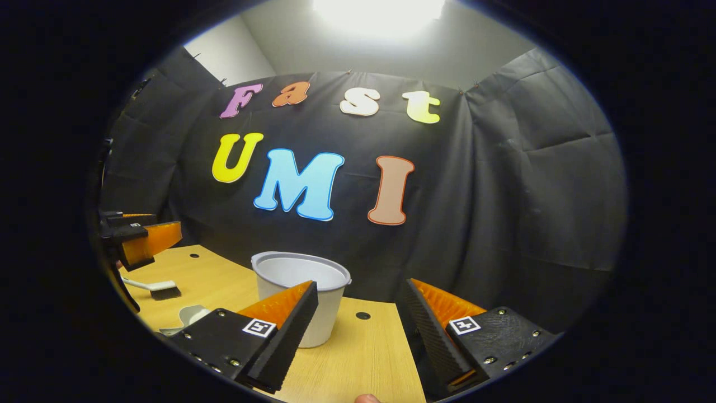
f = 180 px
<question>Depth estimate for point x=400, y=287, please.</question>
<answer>73.2 centimeters</answer>
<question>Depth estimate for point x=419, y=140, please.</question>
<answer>73.8 centimeters</answer>
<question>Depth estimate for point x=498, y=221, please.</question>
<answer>55.3 centimeters</answer>
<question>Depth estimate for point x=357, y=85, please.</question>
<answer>77.3 centimeters</answer>
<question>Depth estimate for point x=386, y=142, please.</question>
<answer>74.8 centimeters</answer>
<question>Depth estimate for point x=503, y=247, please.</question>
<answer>51.2 centimeters</answer>
